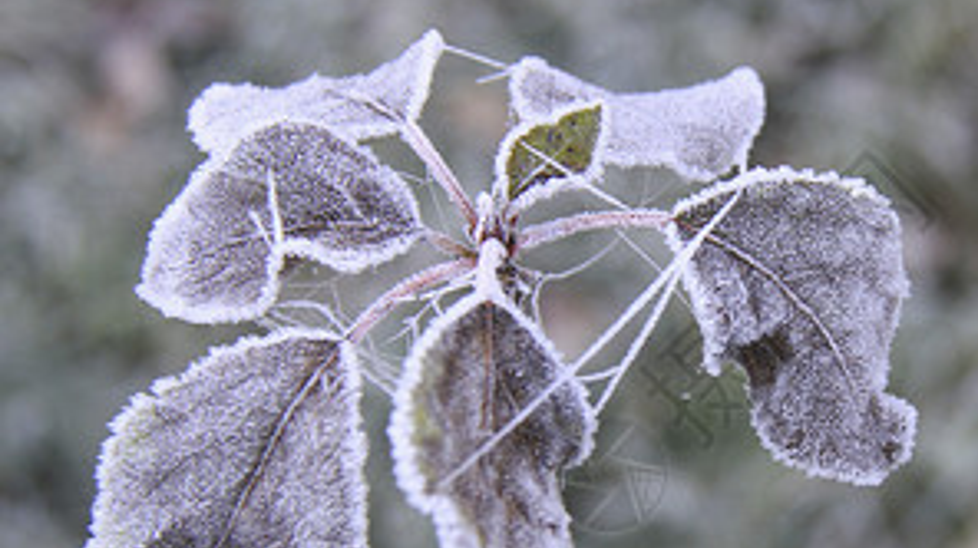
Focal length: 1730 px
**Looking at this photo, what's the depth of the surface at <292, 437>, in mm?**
roughly 206mm

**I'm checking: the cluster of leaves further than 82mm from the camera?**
yes

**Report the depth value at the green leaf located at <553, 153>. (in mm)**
roughly 213mm

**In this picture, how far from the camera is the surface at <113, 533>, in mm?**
roughly 205mm

